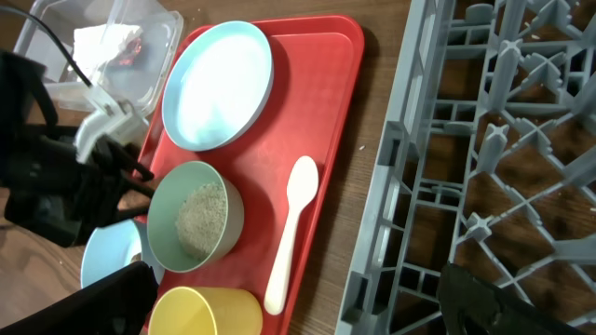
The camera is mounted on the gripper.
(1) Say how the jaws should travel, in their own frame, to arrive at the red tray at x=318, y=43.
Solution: right by 25 mm, up by 56 mm, forward by 312 mm
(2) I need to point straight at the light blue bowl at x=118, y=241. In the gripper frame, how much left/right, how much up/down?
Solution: left by 238 mm, down by 188 mm
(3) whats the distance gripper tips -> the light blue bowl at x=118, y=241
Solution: about 394 mm
